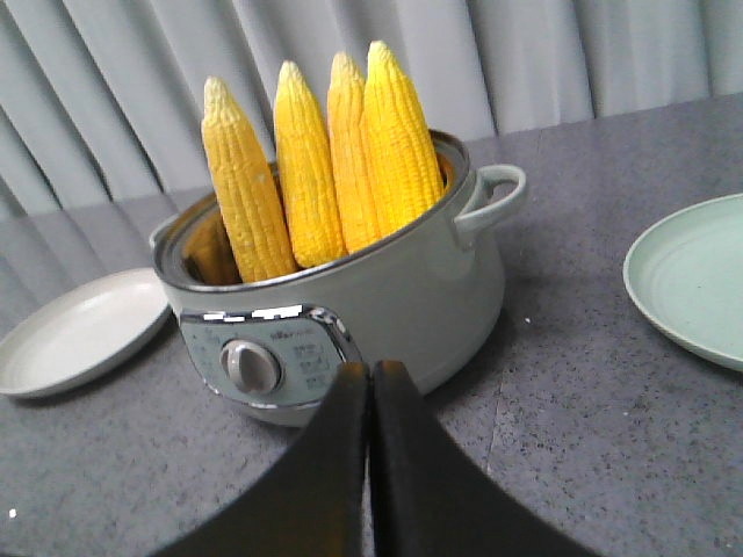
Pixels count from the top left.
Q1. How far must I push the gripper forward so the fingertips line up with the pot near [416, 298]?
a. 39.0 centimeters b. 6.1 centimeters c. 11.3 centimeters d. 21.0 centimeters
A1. d. 21.0 centimeters

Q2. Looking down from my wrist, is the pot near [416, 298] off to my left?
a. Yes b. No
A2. b. No

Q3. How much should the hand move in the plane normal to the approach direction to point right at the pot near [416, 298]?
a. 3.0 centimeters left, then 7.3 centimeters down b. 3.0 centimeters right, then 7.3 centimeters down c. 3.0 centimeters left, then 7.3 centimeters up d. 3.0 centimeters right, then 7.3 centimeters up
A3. b. 3.0 centimeters right, then 7.3 centimeters down

